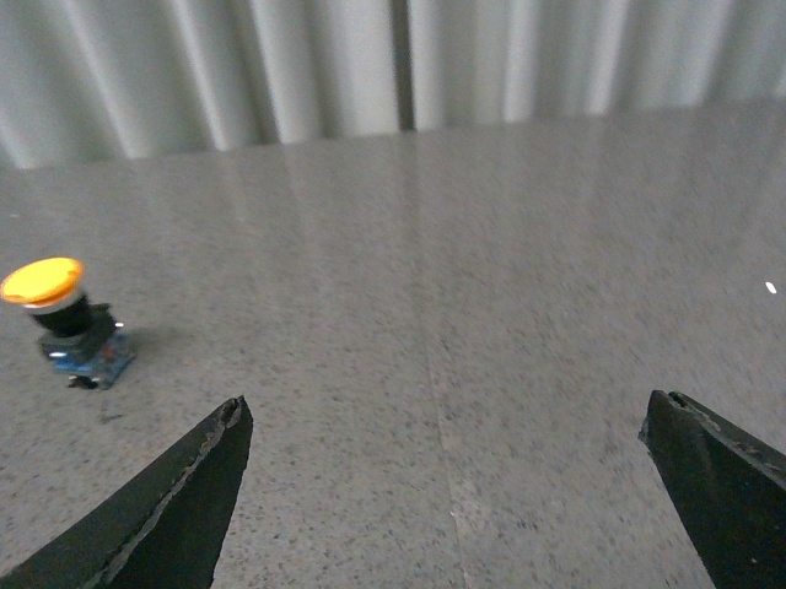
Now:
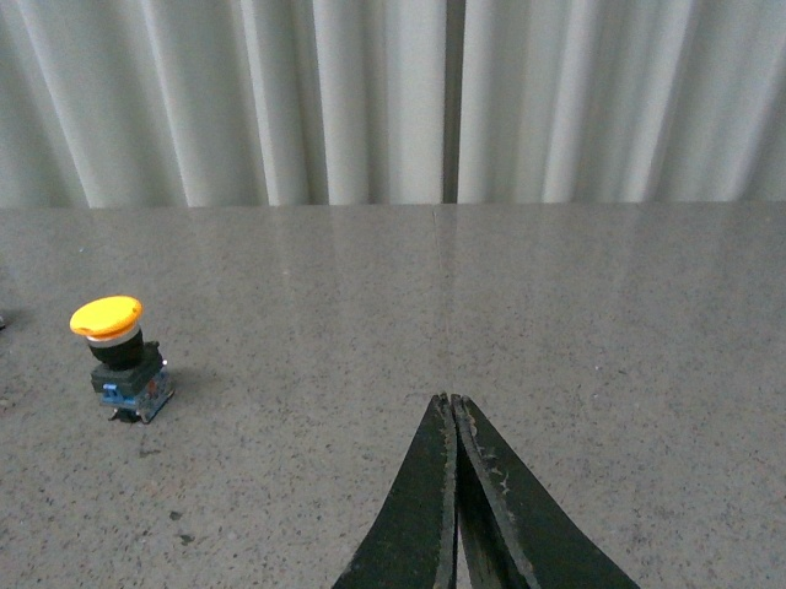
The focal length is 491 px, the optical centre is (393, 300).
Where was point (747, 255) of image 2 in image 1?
[711, 159]
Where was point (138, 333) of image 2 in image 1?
[81, 296]
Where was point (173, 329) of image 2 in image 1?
[125, 289]
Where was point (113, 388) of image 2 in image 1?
[62, 356]
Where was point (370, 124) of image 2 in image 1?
[314, 51]
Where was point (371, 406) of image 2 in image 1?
[338, 347]
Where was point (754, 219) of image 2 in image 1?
[718, 121]
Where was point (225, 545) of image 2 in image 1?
hidden
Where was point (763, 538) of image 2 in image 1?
hidden
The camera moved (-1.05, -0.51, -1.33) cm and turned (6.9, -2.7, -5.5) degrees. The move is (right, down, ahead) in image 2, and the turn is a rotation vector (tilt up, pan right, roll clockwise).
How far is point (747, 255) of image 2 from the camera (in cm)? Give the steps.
In image 1: (711, 159)
Lens distortion: small
With the camera's turn undone = (711, 159) rotated by (-6.9, 2.7, 5.5) degrees = (746, 250)
Disparity in y = 250 - 255 = -5 px, too small to triangulate
Depth by eye ≈ 52.0 cm
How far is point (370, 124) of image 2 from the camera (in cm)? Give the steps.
In image 1: (314, 51)
Lens distortion: small
With the camera's turn undone = (314, 51) rotated by (-6.9, 2.7, 5.5) degrees = (361, 118)
Disparity in x = 361 - 370 = -9 px, too small to triangulate
Depth by eye ≈ 64.7 cm
